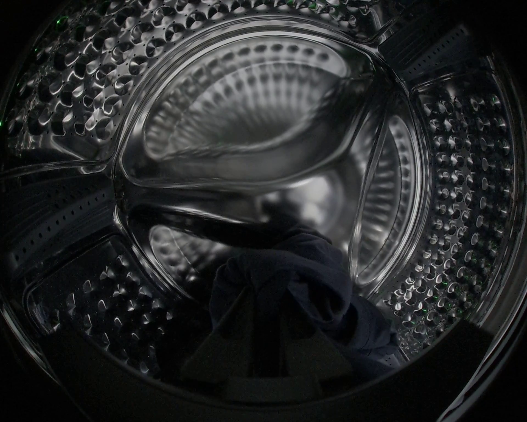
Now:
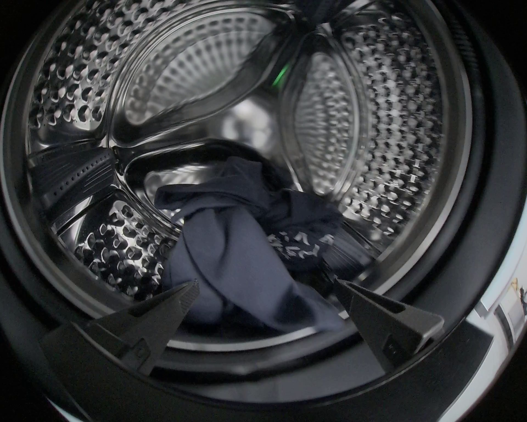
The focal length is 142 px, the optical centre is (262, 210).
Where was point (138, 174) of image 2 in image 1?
[145, 222]
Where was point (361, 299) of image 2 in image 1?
on the gripper
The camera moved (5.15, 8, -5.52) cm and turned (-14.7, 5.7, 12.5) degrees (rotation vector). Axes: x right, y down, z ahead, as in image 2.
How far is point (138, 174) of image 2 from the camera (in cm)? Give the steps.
In image 1: (145, 222)
Lens distortion: too large to triangulate
Depth by eye ≈ 20.0 cm
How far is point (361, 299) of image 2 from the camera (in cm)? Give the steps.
In image 1: it moves with the camera, so can't triangulate
Depth by eye ≈ 5.8 cm
